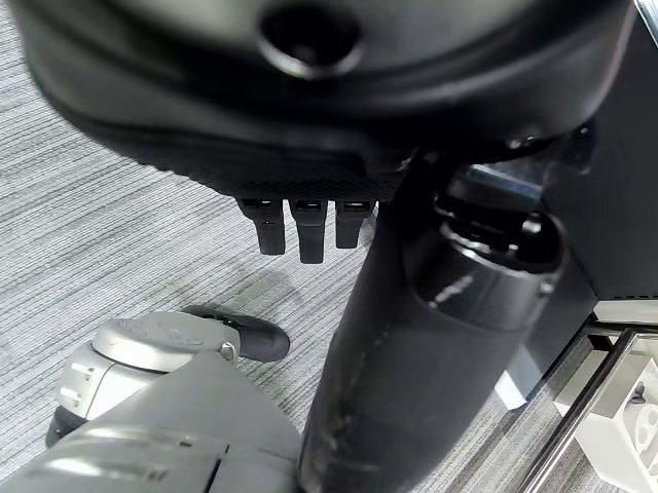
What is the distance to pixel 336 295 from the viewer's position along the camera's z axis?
0.64 m

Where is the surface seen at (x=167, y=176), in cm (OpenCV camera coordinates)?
(-31.4, -14.8, 56.0)

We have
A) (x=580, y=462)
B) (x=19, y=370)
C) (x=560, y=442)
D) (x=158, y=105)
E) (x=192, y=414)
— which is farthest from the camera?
(x=580, y=462)

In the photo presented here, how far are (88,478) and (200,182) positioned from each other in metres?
0.14

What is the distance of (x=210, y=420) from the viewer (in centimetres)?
18.0

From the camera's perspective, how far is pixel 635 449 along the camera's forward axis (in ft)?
2.16

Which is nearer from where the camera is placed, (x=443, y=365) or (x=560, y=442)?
(x=443, y=365)

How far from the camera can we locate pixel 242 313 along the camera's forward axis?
575 millimetres

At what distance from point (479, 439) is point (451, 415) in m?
0.76

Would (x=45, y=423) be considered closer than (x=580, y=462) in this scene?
Yes

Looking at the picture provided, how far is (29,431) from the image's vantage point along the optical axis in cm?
45.8

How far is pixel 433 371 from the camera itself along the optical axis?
0.07 metres

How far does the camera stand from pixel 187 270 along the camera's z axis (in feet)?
1.81

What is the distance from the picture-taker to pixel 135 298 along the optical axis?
52.2 cm

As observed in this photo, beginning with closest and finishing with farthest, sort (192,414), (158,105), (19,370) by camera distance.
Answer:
(158,105) < (192,414) < (19,370)

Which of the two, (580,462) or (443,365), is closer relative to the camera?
(443,365)

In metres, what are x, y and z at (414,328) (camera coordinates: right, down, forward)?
(0.014, 0.014, 0.063)

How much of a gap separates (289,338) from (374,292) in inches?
21.75

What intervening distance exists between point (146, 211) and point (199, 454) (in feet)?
1.66

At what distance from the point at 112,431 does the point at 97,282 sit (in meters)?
0.46

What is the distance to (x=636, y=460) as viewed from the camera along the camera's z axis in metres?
0.66

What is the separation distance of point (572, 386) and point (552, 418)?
0.09 meters

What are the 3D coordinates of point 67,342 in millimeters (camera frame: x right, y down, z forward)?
(-428, 129, 486)
